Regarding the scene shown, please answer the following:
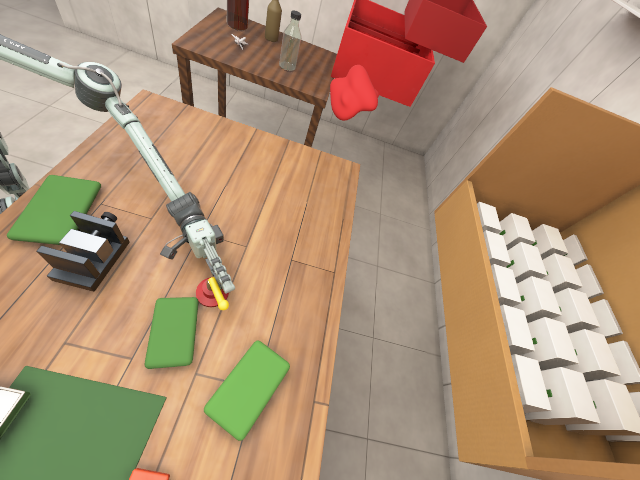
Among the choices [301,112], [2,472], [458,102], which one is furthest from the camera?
[301,112]

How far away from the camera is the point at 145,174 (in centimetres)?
83.4

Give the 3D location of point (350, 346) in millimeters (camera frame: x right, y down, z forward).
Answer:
(156, 546, 1458)

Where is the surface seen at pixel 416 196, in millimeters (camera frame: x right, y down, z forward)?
(772, -348, 2276)

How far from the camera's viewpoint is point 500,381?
0.58 meters

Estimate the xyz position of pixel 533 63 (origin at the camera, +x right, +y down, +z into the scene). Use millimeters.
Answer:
(1155, -954, 1538)

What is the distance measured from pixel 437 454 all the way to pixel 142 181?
161.9 cm

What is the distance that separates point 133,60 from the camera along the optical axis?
7.411 feet

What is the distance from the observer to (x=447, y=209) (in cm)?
97.6

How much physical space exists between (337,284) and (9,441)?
687 mm

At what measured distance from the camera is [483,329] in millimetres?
662

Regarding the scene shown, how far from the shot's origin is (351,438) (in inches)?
48.62

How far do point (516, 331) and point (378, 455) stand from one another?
36.69 inches

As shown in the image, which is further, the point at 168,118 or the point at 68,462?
the point at 168,118

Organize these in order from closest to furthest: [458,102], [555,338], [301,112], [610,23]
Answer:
[555,338], [610,23], [458,102], [301,112]

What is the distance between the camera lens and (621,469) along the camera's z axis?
0.37 m

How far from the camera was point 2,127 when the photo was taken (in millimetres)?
1613

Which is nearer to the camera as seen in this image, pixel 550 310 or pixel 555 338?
pixel 555 338

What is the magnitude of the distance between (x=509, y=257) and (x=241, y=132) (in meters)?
1.00

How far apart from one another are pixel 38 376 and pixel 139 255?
286 mm

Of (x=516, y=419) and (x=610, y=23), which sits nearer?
(x=516, y=419)

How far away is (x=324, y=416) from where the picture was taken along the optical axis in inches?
24.24

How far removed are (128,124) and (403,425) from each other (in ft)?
5.11
